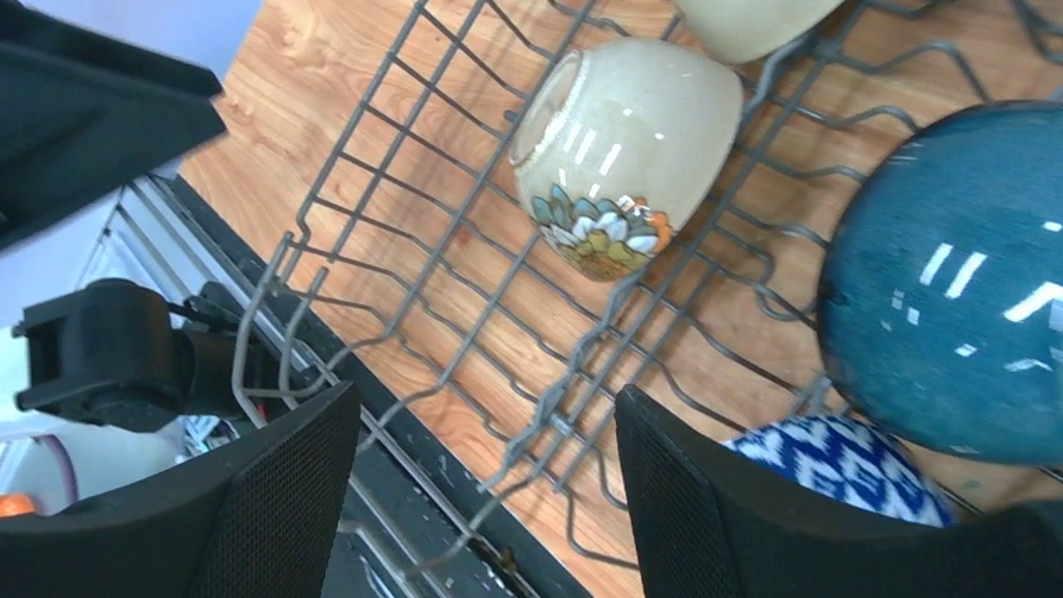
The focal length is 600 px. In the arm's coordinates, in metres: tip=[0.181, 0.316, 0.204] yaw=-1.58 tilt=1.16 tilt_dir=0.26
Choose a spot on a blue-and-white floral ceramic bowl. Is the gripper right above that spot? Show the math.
Blue-and-white floral ceramic bowl: pixel (830, 453)
Going straight down, the gripper lands at: (684, 425)
Gap right in the picture ≈ 0.069 m
Gap up in the picture ≈ -0.013 m
Picture right, in the arm's axes = (cos(yaw), sin(yaw)) = (cos(-1.58), sin(-1.58)) = (-0.009, -1.000)
Picture up, in the arm's axes = (-sin(yaw), cos(yaw)) = (1.000, -0.009)
Move = gap right · picture right + gap up · picture up = 0.069 · (-0.009, -1.000) + (-0.013) · (1.000, -0.009) = (-0.014, -0.069) m
Goal = tip + move = (0.181, 0.316) + (-0.014, -0.069) = (0.167, 0.247) m
Distance to move = √((-0.014)² + (-0.069)²) = 0.070 m
Lined up (within 0.02 m)? 0.070 ≥ 0.02, so no
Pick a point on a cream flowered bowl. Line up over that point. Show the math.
Cream flowered bowl: pixel (627, 126)
Going straight down, the gripper lands at: (684, 425)
Gap right in the picture ≈ 0.012 m (as if seen from straight overhead; perspective puts the point's pixel left of the landing spot)
Gap up in the picture ≈ 0.111 m
Picture right, in the arm's axes = (cos(yaw), sin(yaw)) = (cos(-1.58), sin(-1.58)) = (-0.009, -1.000)
Picture up, in the arm's axes = (-sin(yaw), cos(yaw)) = (1.000, -0.009)
Move = gap right · picture right + gap up · picture up = 0.012 · (-0.009, -1.000) + 0.111 · (1.000, -0.009) = (0.111, -0.013) m
Goal = tip + move = (0.181, 0.316) + (0.111, -0.013) = (0.292, 0.303) m
Distance to move = √(0.111² + (-0.013)²) = 0.112 m
Lined up already (within 0.02 m)? 0.112 ≥ 0.02, so no
